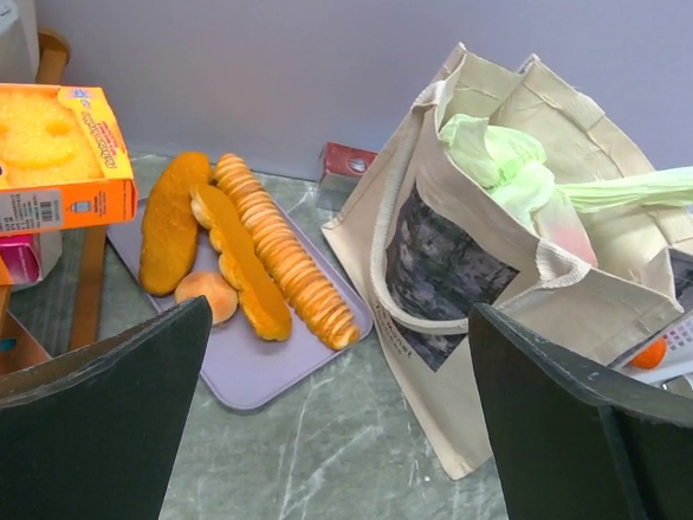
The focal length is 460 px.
Which one's further back, the tote seen at 498,278 or pixel 569,56?
Answer:
pixel 569,56
In terms of distance to the camera, which is greater: the orange box seen at 49,153 or pixel 361,201?
Answer:
pixel 361,201
please estimate depth for pixel 253,103
Answer:
61.1 centimeters
Which sits in front relative to the camera, pixel 480,82 or pixel 627,14?
Answer:
pixel 480,82
Which is the more faraway one, pixel 507,499 or pixel 374,310?
Answer:
pixel 374,310
Distance, the orange box seen at 49,153 to the tote seen at 498,278?
Answer:
34.5 centimeters
